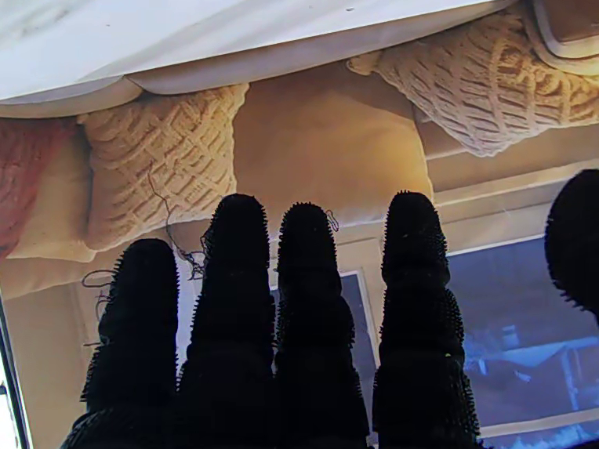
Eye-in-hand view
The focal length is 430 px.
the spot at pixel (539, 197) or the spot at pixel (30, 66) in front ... spot at pixel (30, 66)
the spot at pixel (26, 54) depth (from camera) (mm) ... 343
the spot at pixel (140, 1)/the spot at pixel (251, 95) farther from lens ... spot at pixel (251, 95)
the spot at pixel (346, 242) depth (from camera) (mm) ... 530
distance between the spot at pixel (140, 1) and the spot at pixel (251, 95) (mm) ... 252
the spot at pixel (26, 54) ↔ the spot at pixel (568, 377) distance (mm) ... 638
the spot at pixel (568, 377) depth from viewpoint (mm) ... 496
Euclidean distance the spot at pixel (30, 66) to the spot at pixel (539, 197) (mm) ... 537
